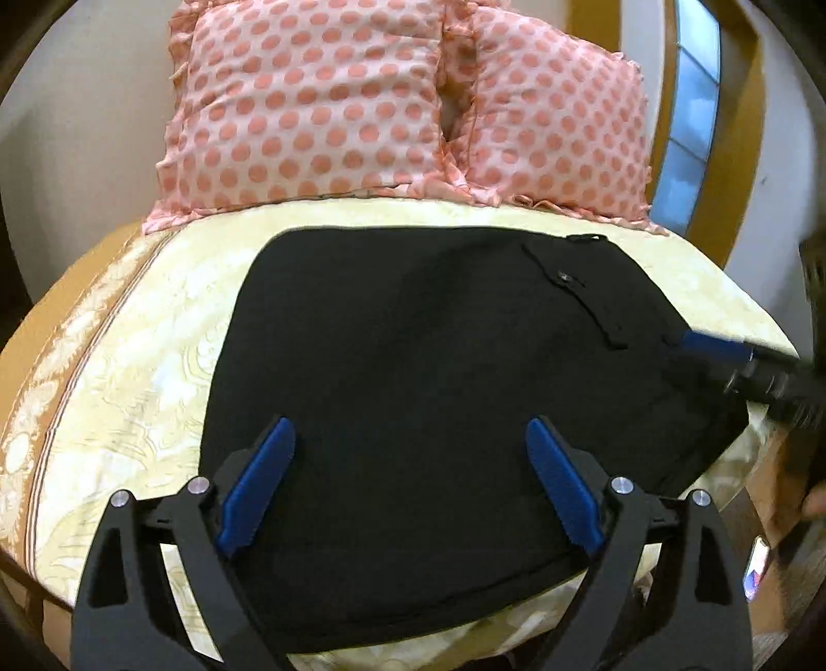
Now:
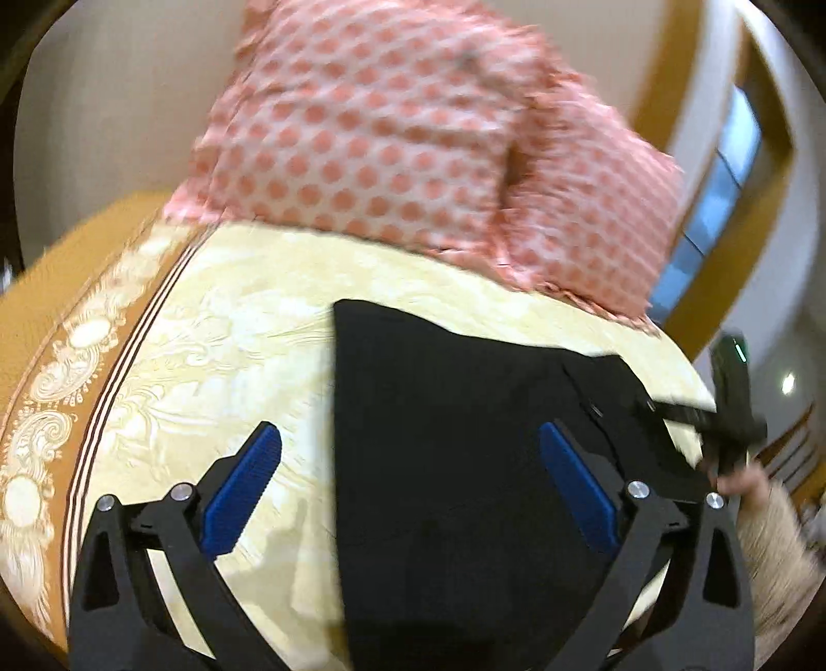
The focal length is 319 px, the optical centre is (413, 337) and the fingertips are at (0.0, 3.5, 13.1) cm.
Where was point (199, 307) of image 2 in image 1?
[162, 280]
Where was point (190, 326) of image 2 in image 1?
[154, 294]
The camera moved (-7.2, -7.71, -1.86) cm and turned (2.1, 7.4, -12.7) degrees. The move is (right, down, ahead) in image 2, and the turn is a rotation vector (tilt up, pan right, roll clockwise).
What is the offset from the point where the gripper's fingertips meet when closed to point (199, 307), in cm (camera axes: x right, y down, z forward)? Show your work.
Match in image 1: (162, 280)
Lens distortion: too large to triangulate
Estimated depth ≈ 22.2 cm
Right of the camera ≈ -18.0 cm
Down from the camera ≈ -2.5 cm
From the fingertips = (right, down, depth) - fingertips = (-18.0, -2.5, 22.2) - (0.0, 3.5, 13.1) = (-18.0, -6.0, 9.1) cm
Between the fingers? no
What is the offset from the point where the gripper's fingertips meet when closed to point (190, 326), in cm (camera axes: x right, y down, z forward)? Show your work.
Match in image 1: (154, 294)
Lens distortion: too large to triangulate
Estimated depth ≈ 20.5 cm
Right of the camera ≈ -17.5 cm
Down from the camera ≈ -0.8 cm
From the fingertips = (right, down, depth) - fingertips = (-17.5, -0.8, 20.5) - (0.0, 3.5, 13.1) = (-17.5, -4.3, 7.4) cm
Between the fingers? no
